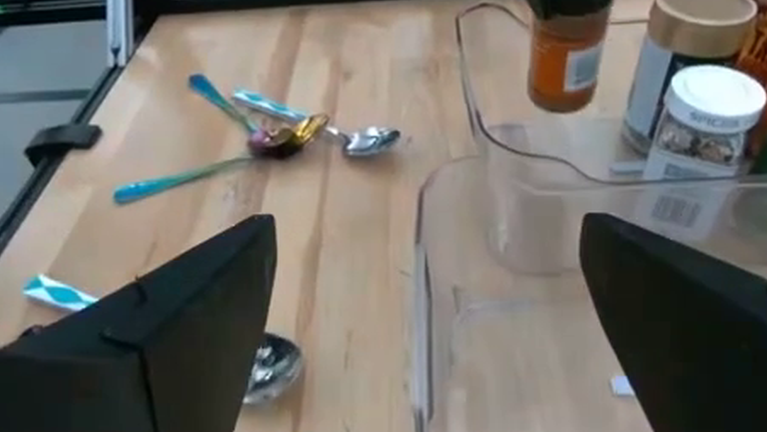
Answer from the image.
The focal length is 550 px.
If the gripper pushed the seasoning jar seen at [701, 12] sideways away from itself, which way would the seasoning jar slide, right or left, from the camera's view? Right.
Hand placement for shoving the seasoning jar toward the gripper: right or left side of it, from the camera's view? Right.
